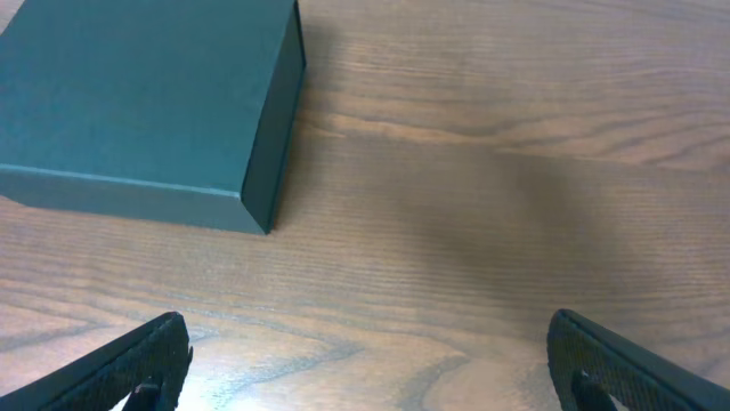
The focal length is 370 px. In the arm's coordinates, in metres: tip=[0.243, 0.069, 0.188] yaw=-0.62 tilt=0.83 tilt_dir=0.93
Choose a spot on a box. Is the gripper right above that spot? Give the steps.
Box: pixel (151, 85)
Where the gripper would land: (354, 352)
Offset right in the picture ≈ -0.141 m
Offset up in the picture ≈ 0.163 m
Picture right, in the arm's axes = (cos(yaw), sin(yaw)) = (cos(-0.62), sin(-0.62)) = (0.814, -0.581)
Picture up, in the arm's axes = (-sin(yaw), cos(yaw)) = (0.581, 0.814)
Move = offset right * picture right + offset up * picture up = -0.141 * (0.814, -0.581) + 0.163 * (0.581, 0.814) = (-0.020, 0.215) m
Target = tip + move = (0.243, 0.069) + (-0.020, 0.215) = (0.223, 0.284) m
Distance to move = sqrt((-0.020)^2 + 0.215^2) = 0.216 m
Lined up (within 0.02 m)? 0.216 >= 0.02, so no
